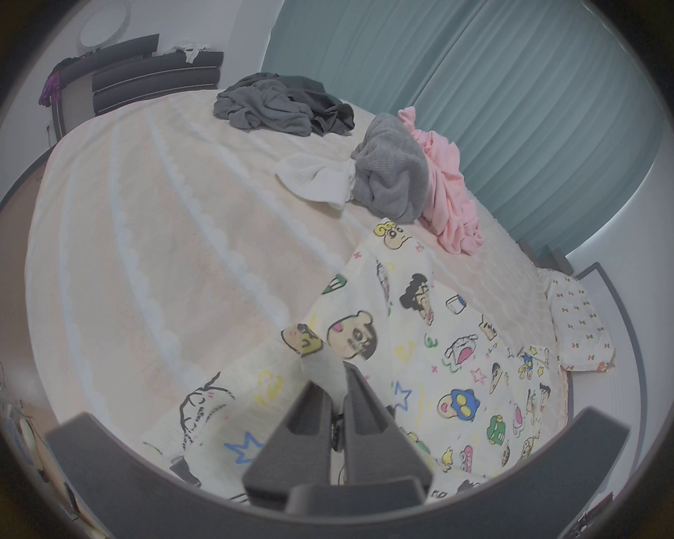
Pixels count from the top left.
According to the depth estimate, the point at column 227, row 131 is 245 mm from the camera.
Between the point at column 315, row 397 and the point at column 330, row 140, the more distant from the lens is the point at column 330, row 140.
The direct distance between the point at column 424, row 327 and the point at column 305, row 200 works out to 200 mm.
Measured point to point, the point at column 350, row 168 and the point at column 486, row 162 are 1367 mm apart.
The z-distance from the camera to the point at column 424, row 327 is 175 mm.
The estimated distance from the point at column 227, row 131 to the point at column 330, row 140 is 227 mm.
